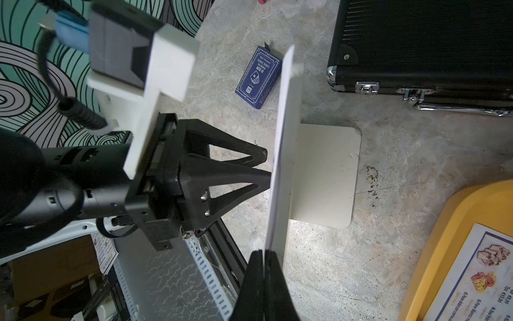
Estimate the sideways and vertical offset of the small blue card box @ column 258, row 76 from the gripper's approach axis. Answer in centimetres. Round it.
left 1, up 7
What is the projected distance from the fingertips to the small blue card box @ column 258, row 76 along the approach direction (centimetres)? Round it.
30
